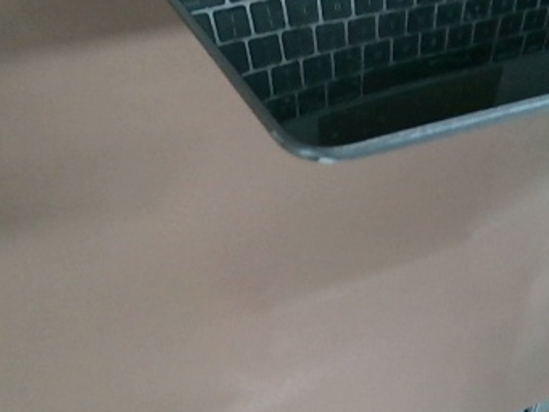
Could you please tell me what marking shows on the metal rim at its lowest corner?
A small pale spot

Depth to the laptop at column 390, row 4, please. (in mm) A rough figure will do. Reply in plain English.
From the lens, the laptop at column 390, row 4 is about 187 mm away.

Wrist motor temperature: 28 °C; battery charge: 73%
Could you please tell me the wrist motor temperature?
The wrist motor temperature is 28 °C.

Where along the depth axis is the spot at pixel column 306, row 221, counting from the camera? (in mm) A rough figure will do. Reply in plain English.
By my estimate, the spot at pixel column 306, row 221 is 412 mm from the camera.

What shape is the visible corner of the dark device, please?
Rounded

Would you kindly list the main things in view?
A laptop and a beige-brown surface

